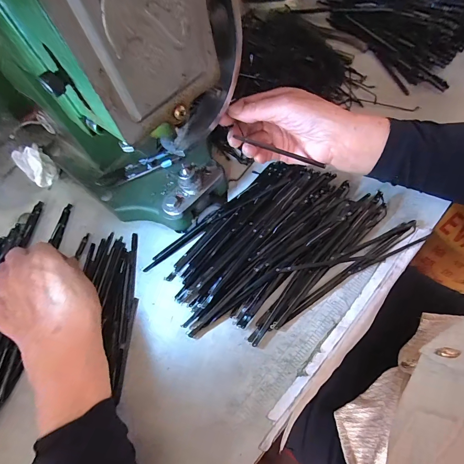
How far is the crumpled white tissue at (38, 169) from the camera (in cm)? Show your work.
Endpoints: (15, 149), (51, 186)
Actual span: about 6.3 cm
Apparent span = sqrt((51 - 15)^2 + (186 - 149)^2) = 52 px
Focal length: about 310 px
Depth = focal length * actual span / apparent span = 310 * 6.3 / 52 = 37.6 cm
